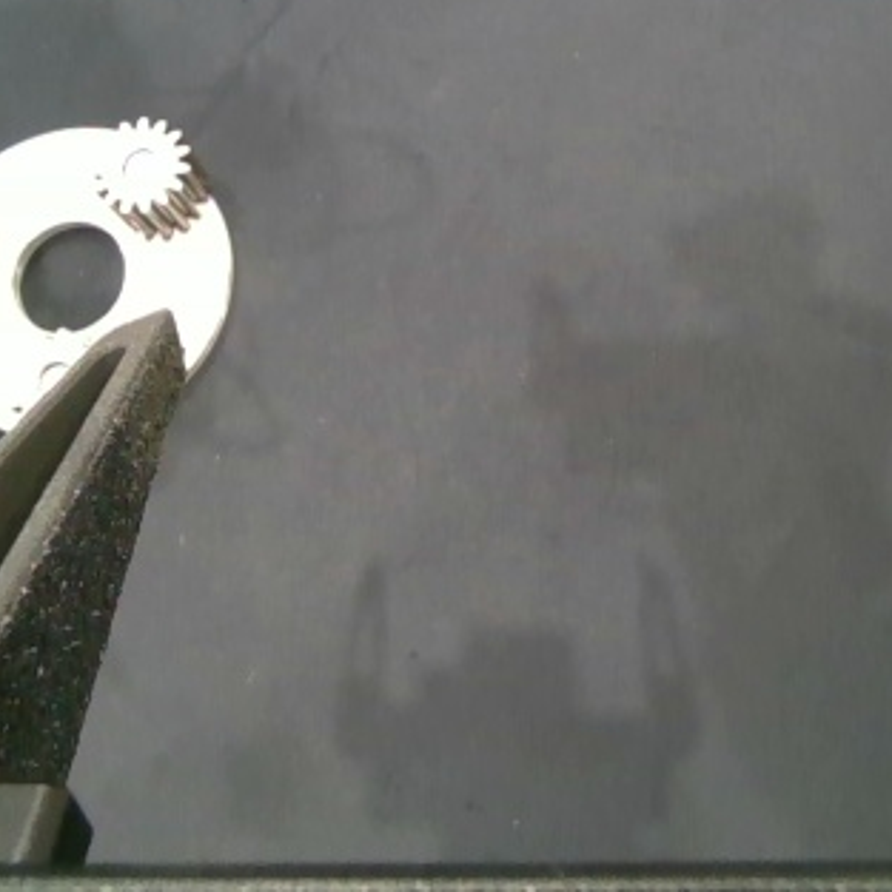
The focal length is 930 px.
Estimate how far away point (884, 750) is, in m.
0.337
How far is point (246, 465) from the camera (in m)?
0.375
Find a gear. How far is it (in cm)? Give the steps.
Pixel: (152, 183)
Opposite edges: (119, 215), (184, 143)
Apparent size = √((184 - 119)² + (215 - 143)²) = 97 px
True size ≈ 4.1 cm
Depth = focal length · true size / apparent size = 930 · 4.1 / 97 = 39.3 cm
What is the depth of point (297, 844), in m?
0.341
